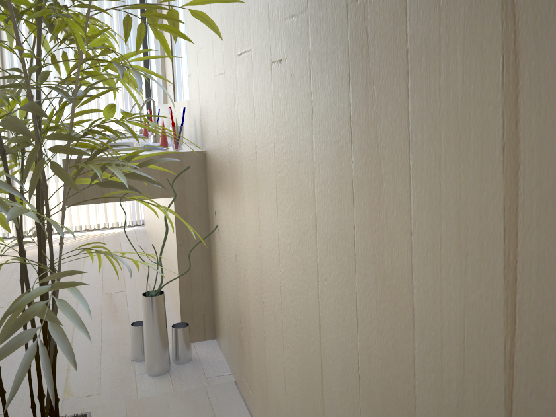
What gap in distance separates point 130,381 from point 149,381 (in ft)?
0.23

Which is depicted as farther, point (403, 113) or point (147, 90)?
point (147, 90)

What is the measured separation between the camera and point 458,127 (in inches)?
24.7

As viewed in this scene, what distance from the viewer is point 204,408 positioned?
1.90m

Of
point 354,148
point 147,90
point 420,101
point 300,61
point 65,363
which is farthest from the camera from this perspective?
point 147,90

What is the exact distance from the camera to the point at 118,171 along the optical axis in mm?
1034

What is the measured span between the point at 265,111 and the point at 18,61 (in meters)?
3.63

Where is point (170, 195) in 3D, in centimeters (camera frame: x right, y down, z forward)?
(-42, -5, 230)

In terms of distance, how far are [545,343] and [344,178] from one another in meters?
0.47

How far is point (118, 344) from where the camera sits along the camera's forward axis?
8.02 ft

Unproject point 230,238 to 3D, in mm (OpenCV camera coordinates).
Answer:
(-157, 97, 1955)

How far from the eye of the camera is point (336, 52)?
3.07ft

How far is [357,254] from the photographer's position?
3.06 feet

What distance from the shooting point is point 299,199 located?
1.19 meters

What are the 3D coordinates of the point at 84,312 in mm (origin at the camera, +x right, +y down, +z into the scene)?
(-917, 491, 2840)

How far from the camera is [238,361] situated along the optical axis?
6.56ft

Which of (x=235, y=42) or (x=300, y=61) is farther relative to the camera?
(x=235, y=42)

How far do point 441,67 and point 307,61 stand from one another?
1.51 feet

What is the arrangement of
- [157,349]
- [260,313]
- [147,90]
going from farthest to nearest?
1. [147,90]
2. [157,349]
3. [260,313]

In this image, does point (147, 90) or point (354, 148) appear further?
point (147, 90)

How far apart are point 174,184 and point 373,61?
1590 millimetres

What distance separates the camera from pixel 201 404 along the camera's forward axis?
1930 millimetres

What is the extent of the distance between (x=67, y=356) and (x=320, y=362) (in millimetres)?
471
